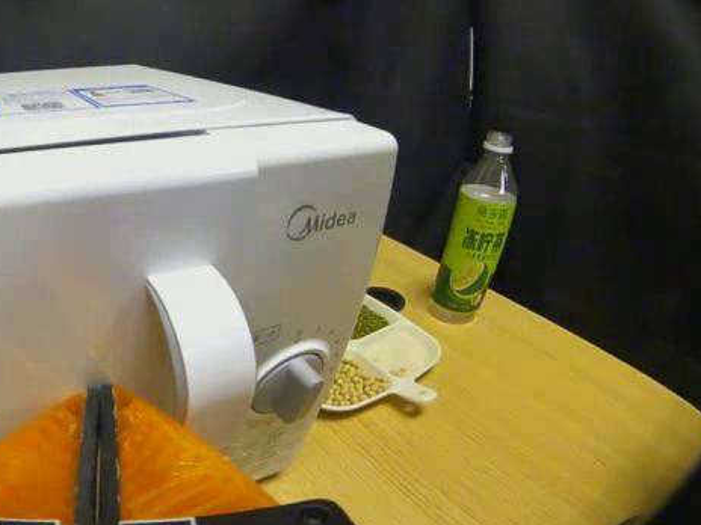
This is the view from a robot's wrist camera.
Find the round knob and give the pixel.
column 292, row 380
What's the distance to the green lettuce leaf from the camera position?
not in the image
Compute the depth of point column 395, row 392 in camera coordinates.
~36.7 cm
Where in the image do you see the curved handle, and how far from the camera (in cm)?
column 201, row 353, 12.2 cm
